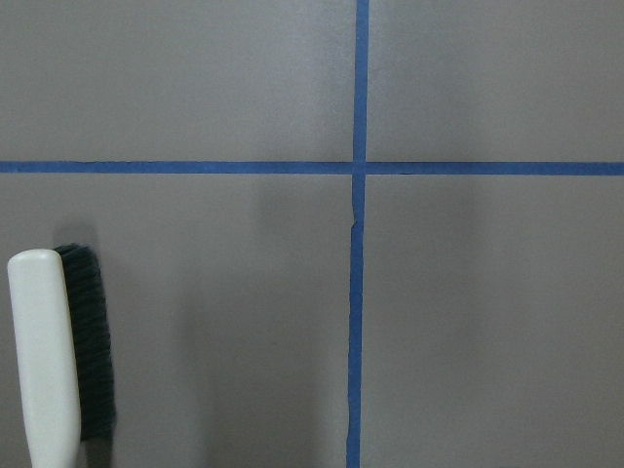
Check which of the point at [105, 410] and the brush is farther from the camera. Answer: The point at [105, 410].
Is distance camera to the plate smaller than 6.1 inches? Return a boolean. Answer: I can't tell, because I don't see any plate.
What's the spatial distance between the point at [420, 100] and the point at [230, 76]? Answer: 6.1 inches.
